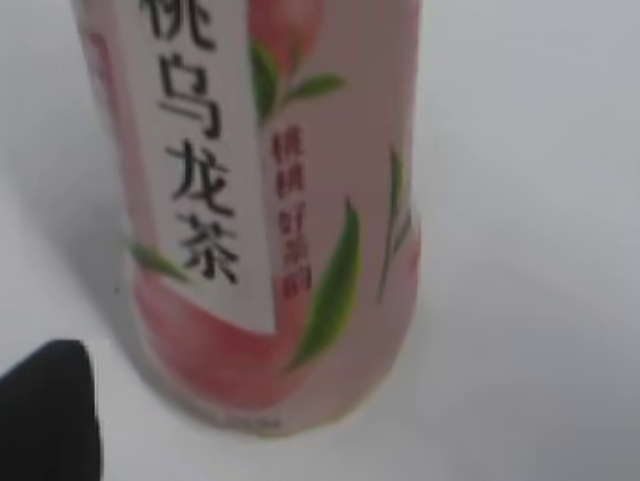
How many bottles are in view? There is one bottle in view.
what is the distance from camera to the spot at pixel column 605, row 123 minus the distance to the spot at pixel column 255, row 140 My estimate is 12.6 cm.
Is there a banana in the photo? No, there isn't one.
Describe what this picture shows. A bottle with a pink label decorated with peaches, green leaves and Chinese characters is on a plain whitish surface, with a black shape at the lower left edge.
